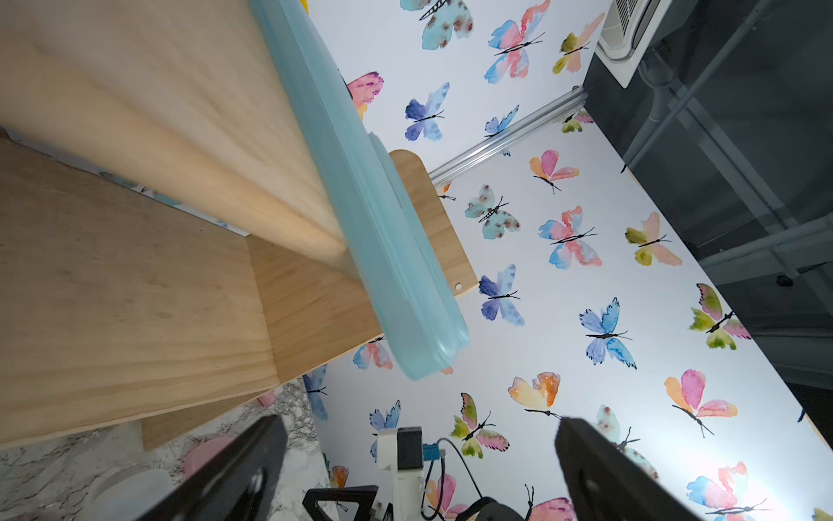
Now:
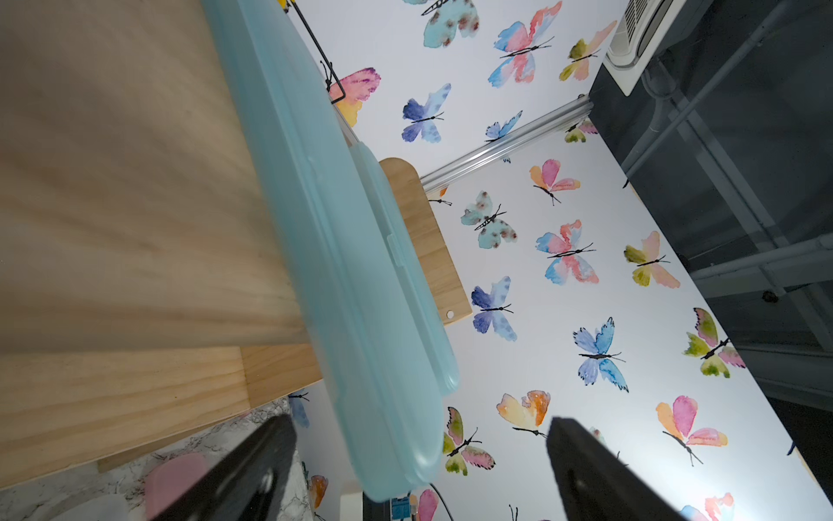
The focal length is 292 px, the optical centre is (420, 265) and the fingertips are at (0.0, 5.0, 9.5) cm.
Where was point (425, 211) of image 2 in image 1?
[432, 195]
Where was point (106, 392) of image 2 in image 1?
[164, 357]
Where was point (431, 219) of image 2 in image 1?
[437, 202]
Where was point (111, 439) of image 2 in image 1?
[170, 395]
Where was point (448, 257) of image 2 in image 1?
[455, 236]
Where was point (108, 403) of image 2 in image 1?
[163, 366]
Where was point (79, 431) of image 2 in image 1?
[145, 386]
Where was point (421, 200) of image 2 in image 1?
[427, 185]
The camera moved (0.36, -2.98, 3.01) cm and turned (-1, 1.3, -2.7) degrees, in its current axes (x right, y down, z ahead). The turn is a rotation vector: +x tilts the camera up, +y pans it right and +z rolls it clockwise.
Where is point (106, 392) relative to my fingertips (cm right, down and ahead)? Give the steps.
Match in image 1: (164, 357)
Lens distortion: small
Corrected for the turn = (164, 357) rotated by (1, -1.3, 2.7) degrees = (149, 341)
Disparity in y = 341 − 392 = -51 px
Pixels from centre = 341 − 265 = 76 px
Depth = (focal length × move down − pixels from centre × move ahead) / disparity = (292 × (-2.98) − 76 × 3.01) / (-51) = (-870.16 − 228.76) / (-51) = -1098.92 / (-51) = 21.5 cm
Right of the camera ≈ -23.2 cm
Down from the camera ≈ 8.8 cm
From the fingertips = (right, down, depth) − fingertips = (-23.2, 8.8, 21.5) − (0.0, 5.0, 9.5) = (-23.2, 3.8, 12.0) cm
Between the fingers? no
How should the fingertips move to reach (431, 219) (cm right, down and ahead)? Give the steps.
Match in image 1: (437, 202)
Lens distortion: small, but non-square pixels can throw off triangulation
Depth ≈ 32.6 cm
Right of the camera ≈ 1.2 cm
Down from the camera ≈ -4.8 cm
From the fingertips = (right, down, depth) − fingertips = (1.2, -4.8, 32.6) − (0.0, 5.0, 9.5) = (1.2, -9.8, 23.1) cm
Between the fingers? no
